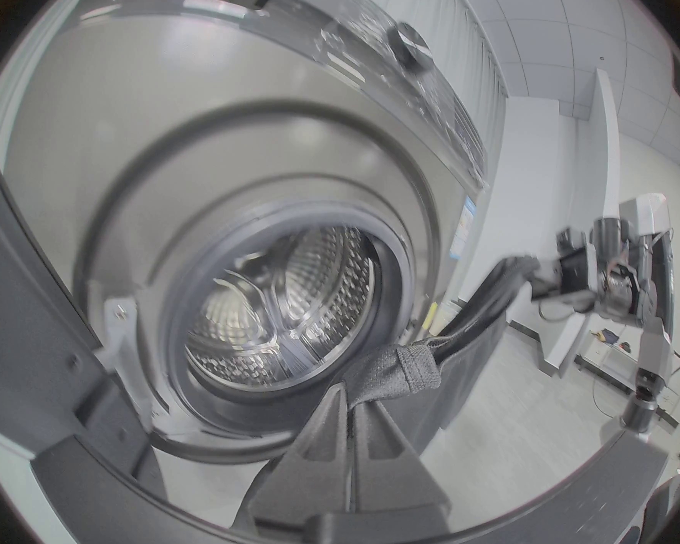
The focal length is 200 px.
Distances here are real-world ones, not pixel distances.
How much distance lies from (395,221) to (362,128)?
11.3 centimetres

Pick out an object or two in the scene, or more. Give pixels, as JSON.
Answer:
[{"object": "garment", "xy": [396, 368]}]

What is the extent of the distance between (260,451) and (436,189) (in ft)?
1.547

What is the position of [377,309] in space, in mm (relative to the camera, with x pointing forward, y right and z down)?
(351, 68, 68)

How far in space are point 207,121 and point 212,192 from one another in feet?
0.154

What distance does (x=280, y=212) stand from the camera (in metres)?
0.144

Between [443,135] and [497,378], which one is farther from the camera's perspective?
[497,378]

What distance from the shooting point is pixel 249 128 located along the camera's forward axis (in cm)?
11.2

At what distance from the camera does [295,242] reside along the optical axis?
48.9 cm

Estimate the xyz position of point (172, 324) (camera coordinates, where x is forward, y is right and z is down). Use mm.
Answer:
(121, -127, 39)

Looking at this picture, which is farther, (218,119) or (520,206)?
(520,206)

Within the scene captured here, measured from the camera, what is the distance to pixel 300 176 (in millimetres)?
150

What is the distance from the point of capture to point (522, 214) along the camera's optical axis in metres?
1.668

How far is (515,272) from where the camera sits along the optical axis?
16.5cm

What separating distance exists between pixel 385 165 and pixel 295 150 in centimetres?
10.0

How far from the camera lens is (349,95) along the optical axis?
12.9cm

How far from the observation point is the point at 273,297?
0.499m

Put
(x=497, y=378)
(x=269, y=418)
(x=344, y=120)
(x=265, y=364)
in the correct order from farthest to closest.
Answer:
(x=497, y=378) > (x=265, y=364) > (x=269, y=418) > (x=344, y=120)
